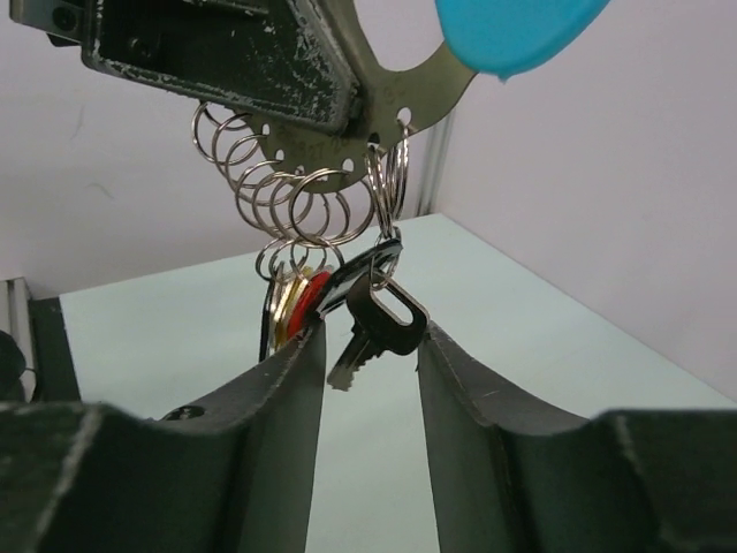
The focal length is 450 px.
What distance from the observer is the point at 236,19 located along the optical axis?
4.70 inches

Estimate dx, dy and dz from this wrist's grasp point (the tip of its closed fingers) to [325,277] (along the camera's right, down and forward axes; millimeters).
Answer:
(-15, -18, 2)

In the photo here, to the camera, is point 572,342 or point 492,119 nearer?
point 572,342

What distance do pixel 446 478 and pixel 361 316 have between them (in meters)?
0.06

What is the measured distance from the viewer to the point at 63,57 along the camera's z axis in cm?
52.6

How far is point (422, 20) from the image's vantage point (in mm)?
765

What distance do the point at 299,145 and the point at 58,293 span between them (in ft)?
2.26

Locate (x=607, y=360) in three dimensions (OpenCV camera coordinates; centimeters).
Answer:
(32.9, 11.3, 63.0)

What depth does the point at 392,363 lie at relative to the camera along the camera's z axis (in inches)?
22.61

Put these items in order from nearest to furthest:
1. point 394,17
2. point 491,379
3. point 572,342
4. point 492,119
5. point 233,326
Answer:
point 491,379, point 233,326, point 572,342, point 394,17, point 492,119

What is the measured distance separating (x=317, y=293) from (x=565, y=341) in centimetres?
59.1

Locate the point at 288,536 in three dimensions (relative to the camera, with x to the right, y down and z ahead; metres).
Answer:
(-0.017, 0.052, 0.090)

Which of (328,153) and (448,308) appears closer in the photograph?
(328,153)

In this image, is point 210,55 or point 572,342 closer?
point 210,55

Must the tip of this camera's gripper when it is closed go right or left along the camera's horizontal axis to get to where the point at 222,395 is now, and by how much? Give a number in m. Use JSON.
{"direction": "left", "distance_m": 0.028}

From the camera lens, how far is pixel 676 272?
0.62 m

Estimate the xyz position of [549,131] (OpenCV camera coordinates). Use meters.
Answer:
(0.286, -0.240, 0.727)

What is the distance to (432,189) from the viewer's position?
0.96 meters

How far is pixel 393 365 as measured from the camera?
570 mm

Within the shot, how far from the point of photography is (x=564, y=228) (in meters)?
0.75

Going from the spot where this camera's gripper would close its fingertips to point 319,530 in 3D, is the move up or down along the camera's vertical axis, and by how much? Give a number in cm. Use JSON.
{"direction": "down", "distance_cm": 20.1}

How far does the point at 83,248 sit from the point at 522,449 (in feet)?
2.44

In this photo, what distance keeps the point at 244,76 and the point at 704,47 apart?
25.28 inches

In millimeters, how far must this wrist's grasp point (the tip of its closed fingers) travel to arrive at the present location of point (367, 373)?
416

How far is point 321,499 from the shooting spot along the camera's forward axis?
412mm

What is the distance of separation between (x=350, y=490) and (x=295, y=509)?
360 millimetres

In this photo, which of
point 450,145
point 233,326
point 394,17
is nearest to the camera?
point 233,326
